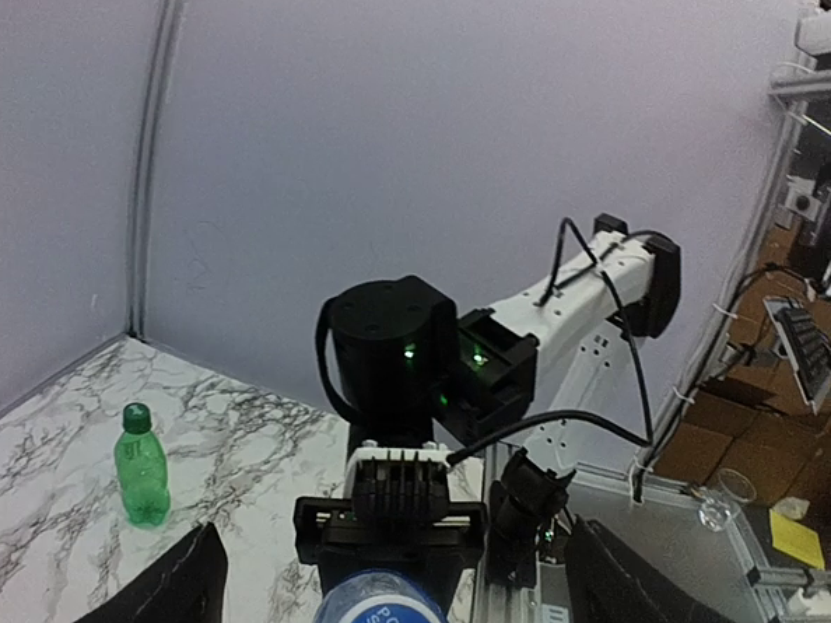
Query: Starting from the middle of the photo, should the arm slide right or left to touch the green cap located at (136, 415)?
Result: left
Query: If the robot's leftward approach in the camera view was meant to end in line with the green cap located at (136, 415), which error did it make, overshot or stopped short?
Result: stopped short
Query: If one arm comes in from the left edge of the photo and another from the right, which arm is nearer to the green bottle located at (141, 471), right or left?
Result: left
